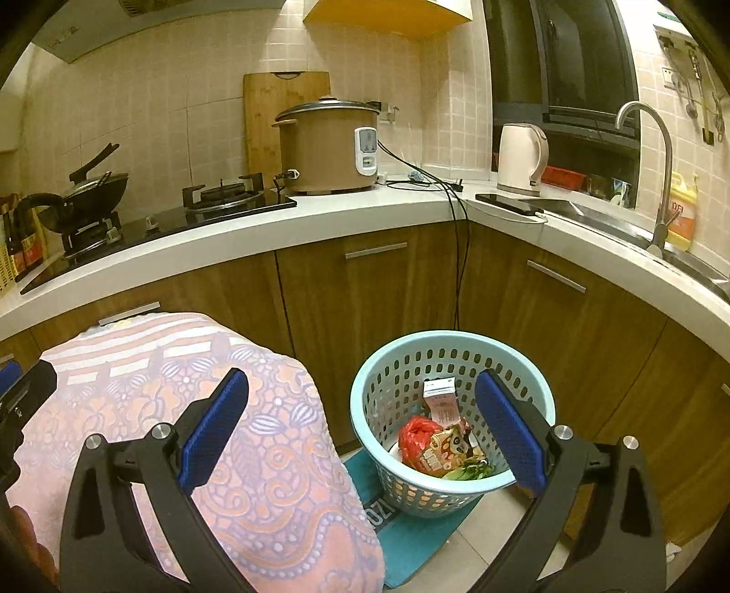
In this image, the depth of point (153, 315) is roughly 0.37 meters.
In this image, point (206, 197) is behind point (190, 244) by roughly 0.22 meters.
Comparing how far point (340, 158) and point (372, 93) are from the camera, the farther is point (372, 93).
Seen from the camera, point (427, 252) lies at a depth of 0.63 meters.
